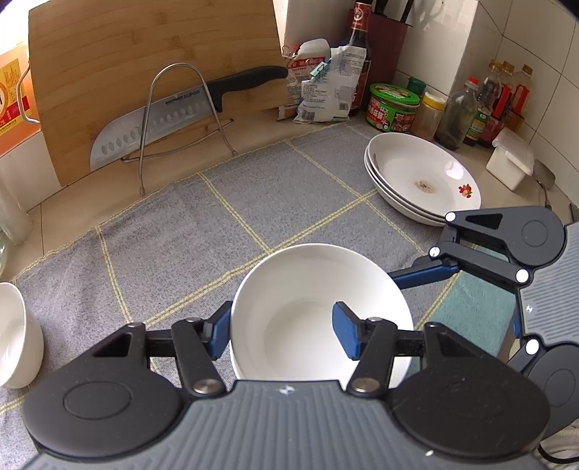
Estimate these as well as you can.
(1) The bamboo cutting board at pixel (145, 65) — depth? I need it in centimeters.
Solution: Looks like 24.1 centimeters.
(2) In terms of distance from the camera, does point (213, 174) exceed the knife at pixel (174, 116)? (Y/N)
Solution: Y
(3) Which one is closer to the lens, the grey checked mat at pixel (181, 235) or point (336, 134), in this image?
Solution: I'd say the grey checked mat at pixel (181, 235).
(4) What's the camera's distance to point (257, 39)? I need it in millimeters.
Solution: 314 millimeters.
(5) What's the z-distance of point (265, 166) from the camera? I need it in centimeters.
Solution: Maybe 36.4 centimeters.
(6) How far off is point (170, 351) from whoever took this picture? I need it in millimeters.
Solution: It's about 94 millimeters away.
